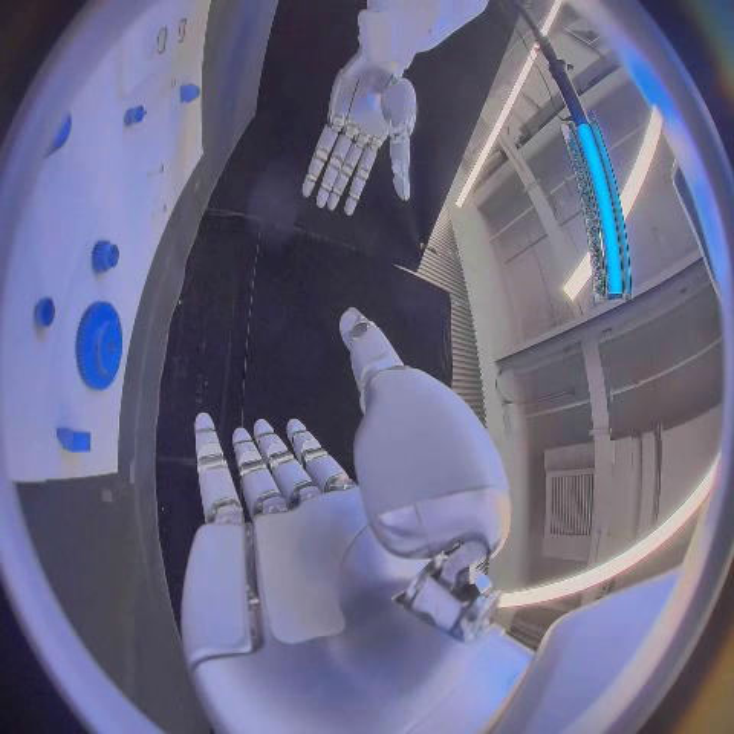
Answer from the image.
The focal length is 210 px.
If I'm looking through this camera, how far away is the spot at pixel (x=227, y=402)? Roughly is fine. 694mm
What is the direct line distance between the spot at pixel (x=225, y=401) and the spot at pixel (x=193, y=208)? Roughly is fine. 590mm
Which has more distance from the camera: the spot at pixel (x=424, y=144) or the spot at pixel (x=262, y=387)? the spot at pixel (x=424, y=144)
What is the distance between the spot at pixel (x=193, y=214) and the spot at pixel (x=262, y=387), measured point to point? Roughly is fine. 502mm
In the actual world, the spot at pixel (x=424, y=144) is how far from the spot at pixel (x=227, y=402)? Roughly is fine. 1396mm
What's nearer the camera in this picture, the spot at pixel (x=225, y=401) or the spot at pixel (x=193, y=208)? the spot at pixel (x=193, y=208)
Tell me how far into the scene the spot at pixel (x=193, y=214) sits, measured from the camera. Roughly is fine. 270mm
